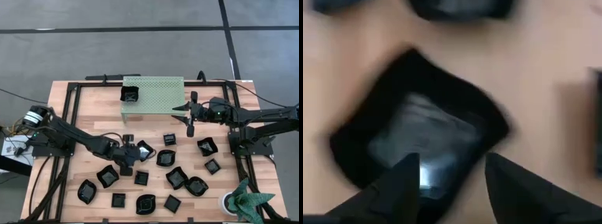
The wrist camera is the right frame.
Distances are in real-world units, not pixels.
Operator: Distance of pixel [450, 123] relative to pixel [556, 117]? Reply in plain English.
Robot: Somewhere around 0.065 meters.
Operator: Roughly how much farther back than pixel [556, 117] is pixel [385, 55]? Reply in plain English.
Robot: Roughly 0.026 meters farther from the camera.
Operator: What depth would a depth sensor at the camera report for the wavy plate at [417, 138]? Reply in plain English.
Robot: The camera is 0.167 meters from the wavy plate at [417, 138].
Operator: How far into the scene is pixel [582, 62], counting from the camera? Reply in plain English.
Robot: Roughly 0.167 meters.
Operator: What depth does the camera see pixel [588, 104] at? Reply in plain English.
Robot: That's 0.159 meters.
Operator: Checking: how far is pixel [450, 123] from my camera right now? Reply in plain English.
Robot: Roughly 0.167 meters.
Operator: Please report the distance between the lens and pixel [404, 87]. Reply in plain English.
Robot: That's 0.177 meters.
